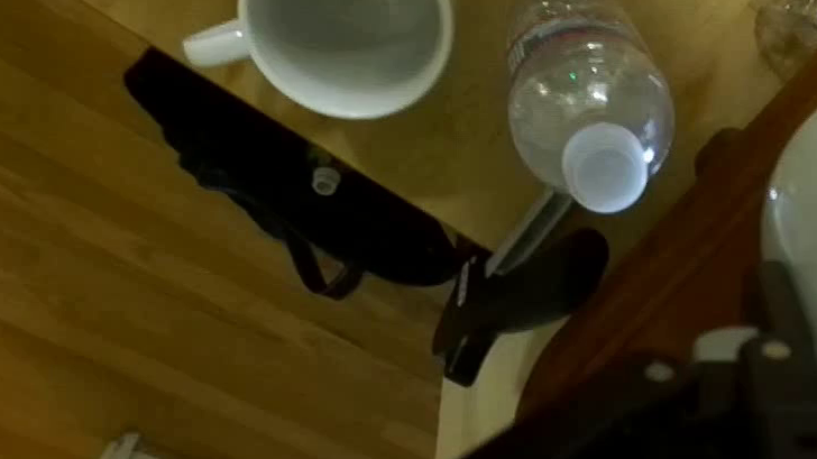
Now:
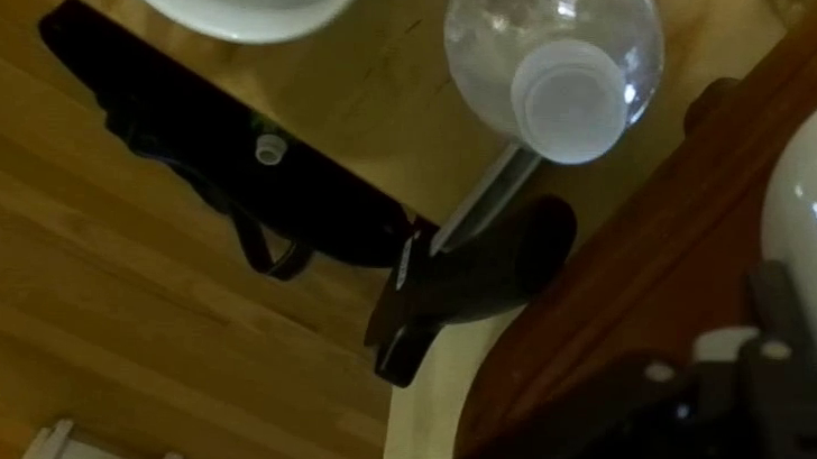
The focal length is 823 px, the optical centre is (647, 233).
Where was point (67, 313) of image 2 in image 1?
[134, 334]
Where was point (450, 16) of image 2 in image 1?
[513, 99]
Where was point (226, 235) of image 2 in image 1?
[280, 258]
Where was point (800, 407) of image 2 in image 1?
on the gripper
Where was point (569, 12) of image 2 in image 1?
[602, 98]
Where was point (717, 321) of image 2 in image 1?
[719, 322]
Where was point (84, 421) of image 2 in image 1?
[148, 434]
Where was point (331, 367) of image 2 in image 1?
[376, 381]
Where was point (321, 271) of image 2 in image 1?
[369, 290]
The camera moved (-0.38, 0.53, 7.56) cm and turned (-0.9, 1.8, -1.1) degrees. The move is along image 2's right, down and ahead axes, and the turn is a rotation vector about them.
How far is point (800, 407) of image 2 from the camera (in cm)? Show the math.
Match in image 1: it moves with the camera, so can't triangulate
Estimated depth ≈ 10.6 cm
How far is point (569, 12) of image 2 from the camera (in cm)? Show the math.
Match in image 1: (602, 98)
Lens distortion: small
Without the rotation = (602, 98) rotated by (0.9, -1.8, 1.1) degrees = (579, 83)
Shift in y = 83 - 12 = 71 px
Pixels from centre = 83 - 233 = -150 px
Depth = (focal length * move down - pixels from centre * move ahead) / shift = (823 * 0.53 - (-150) * 7.56) / 71 = (436.19 - (-1134)) / 71 = 1570.19 / 71 = 22.1 cm
